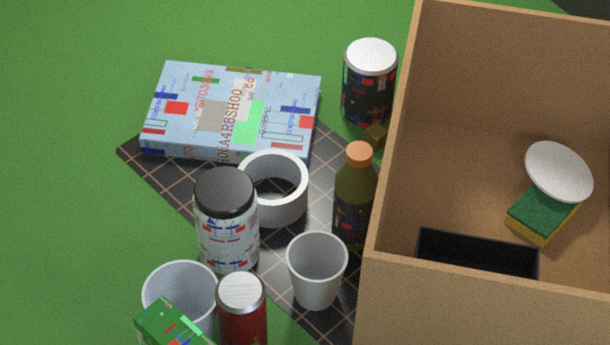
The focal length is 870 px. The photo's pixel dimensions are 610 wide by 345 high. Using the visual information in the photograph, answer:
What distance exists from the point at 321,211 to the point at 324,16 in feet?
1.271

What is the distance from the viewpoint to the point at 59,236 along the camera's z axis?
3.608ft

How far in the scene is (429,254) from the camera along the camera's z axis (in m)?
1.082

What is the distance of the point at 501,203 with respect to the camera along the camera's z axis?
1138 mm

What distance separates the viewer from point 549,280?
3.490ft

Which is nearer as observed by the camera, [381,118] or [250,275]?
[250,275]

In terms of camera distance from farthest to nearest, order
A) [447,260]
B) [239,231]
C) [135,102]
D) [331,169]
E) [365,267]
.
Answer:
[135,102] > [331,169] > [447,260] > [239,231] > [365,267]

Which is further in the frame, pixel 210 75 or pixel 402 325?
pixel 210 75

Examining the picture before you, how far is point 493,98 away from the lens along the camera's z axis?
3.824 ft

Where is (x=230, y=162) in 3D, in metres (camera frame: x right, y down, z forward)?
(-0.101, -0.014, 1.178)

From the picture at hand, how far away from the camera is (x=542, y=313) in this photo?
830 millimetres

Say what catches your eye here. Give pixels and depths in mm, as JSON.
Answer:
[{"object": "sponge", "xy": [539, 215], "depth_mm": 1095}, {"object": "cup", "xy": [185, 291], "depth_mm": 1003}]

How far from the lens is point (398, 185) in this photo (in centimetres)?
115.6

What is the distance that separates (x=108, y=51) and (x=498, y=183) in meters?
0.613

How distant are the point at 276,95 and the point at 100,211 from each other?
11.50 inches

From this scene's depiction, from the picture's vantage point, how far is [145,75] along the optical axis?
50.68 inches

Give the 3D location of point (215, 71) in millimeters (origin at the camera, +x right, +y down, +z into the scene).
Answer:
(-129, -146, 1251)

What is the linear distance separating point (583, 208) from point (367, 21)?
455mm
